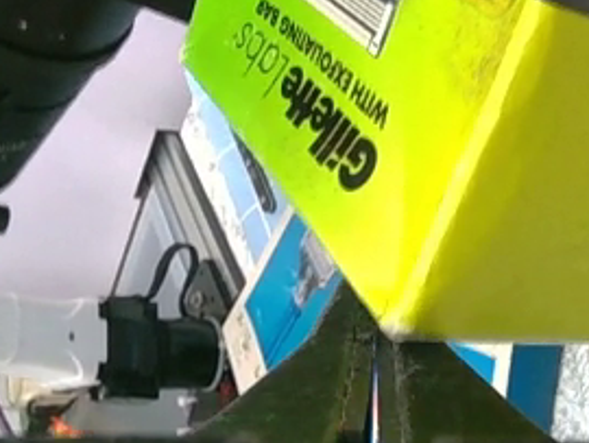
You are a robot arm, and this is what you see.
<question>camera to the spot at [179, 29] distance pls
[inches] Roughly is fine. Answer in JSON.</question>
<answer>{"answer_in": 36}</answer>
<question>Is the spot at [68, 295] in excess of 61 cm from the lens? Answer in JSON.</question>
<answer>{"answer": true}</answer>
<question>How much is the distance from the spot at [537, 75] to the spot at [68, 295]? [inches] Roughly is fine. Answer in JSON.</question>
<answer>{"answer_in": 41}</answer>
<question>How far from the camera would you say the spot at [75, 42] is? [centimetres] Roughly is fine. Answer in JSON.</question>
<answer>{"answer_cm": 21}</answer>
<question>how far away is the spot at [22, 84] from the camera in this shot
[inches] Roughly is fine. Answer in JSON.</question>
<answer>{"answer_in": 9}</answer>
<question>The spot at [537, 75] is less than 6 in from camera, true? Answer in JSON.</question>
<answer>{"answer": true}</answer>
